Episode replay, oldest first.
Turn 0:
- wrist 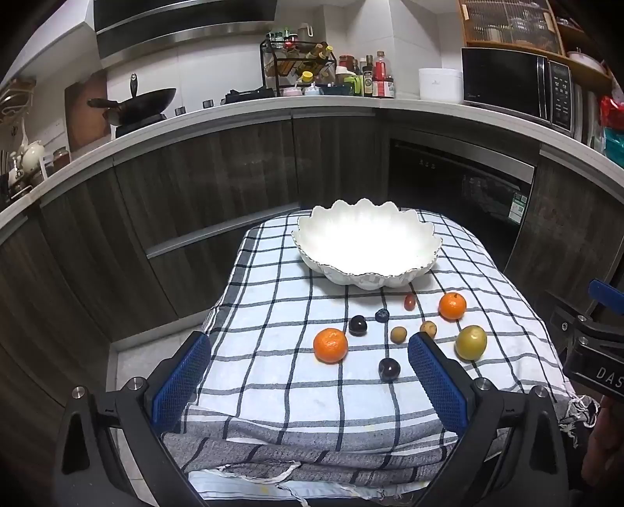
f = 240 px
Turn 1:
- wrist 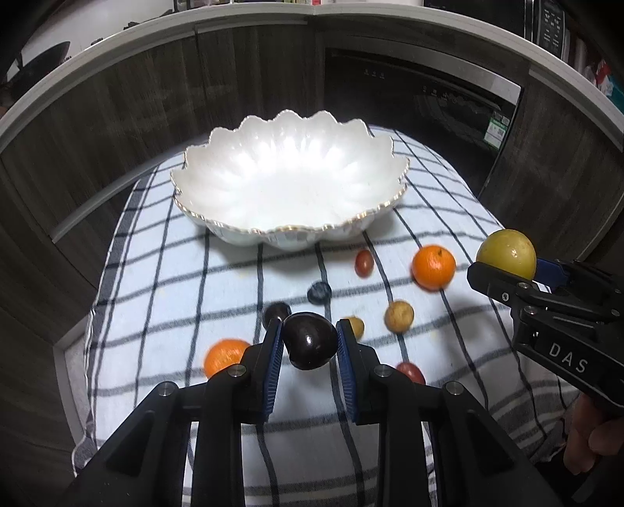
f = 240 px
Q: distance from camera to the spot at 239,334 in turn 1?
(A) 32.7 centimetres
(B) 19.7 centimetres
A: (B) 19.7 centimetres
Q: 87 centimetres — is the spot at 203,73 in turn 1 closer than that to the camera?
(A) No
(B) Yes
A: (B) Yes
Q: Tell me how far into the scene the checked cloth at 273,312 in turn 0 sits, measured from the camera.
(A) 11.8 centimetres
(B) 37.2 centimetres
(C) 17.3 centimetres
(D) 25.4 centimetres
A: (B) 37.2 centimetres
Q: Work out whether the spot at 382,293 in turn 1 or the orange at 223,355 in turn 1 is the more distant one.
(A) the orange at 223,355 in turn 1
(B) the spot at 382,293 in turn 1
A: (B) the spot at 382,293 in turn 1
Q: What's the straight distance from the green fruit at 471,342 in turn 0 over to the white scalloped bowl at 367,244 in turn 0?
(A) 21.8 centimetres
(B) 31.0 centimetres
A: (B) 31.0 centimetres
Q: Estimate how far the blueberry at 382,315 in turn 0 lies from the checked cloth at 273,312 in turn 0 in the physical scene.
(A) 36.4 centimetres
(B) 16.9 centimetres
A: (B) 16.9 centimetres
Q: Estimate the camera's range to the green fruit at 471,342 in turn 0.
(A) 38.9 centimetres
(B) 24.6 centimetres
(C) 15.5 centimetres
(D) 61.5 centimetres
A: (B) 24.6 centimetres
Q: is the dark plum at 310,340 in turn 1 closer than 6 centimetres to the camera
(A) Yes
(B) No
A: (B) No
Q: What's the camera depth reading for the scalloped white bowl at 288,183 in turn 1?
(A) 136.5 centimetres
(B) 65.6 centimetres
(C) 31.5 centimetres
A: (C) 31.5 centimetres
